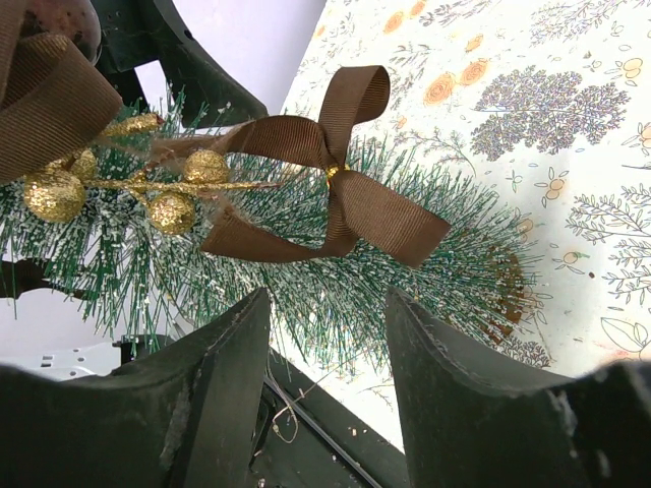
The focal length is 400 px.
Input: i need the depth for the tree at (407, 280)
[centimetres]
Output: 21.1 cm
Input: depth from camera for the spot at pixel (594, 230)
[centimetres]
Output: 26.0 cm
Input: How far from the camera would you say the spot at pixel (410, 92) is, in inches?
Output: 18.0 in
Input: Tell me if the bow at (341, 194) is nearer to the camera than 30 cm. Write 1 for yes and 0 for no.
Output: 1
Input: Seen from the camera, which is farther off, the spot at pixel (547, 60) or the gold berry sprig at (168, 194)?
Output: the spot at pixel (547, 60)
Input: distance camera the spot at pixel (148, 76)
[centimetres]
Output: 66.8 cm
